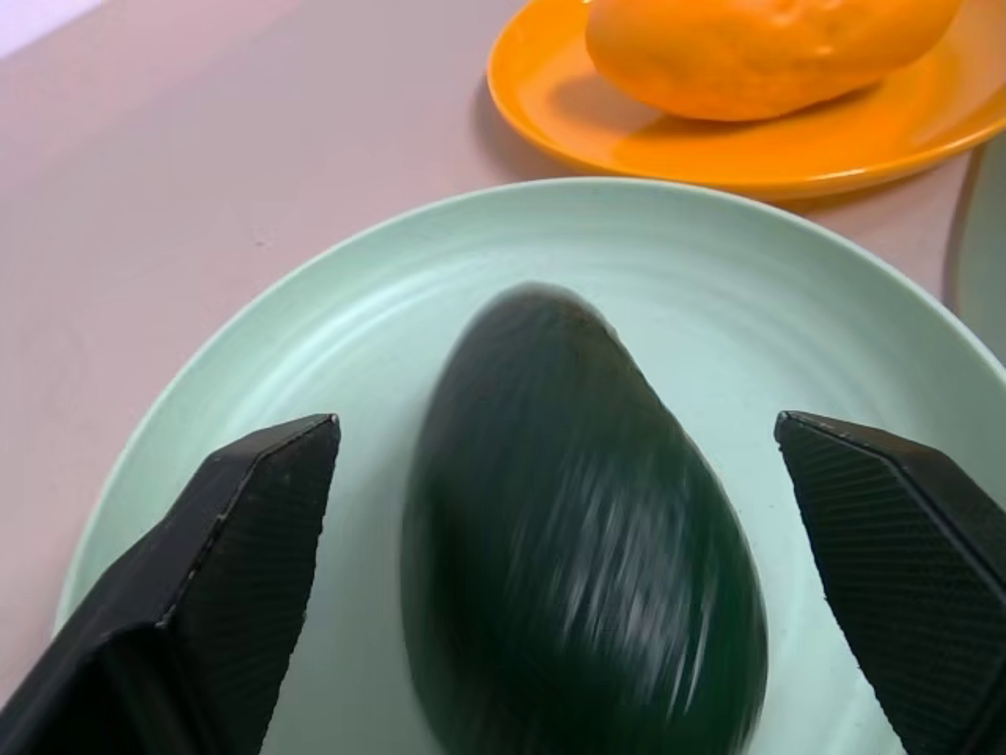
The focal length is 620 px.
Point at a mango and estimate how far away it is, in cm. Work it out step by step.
Pixel: (771, 47)
Opposite edges: (591, 60), (915, 60)
Apparent span = 915 − 591 = 324 px
True span ≈ 10.5 cm
Distance = focal length × true span / apparent span = 620 × 10.5 / 324 = 20.1 cm
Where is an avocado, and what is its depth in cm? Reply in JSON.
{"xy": [582, 537], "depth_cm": 8.7}
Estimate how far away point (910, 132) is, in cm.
19.0
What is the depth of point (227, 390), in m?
0.175
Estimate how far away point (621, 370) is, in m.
0.113
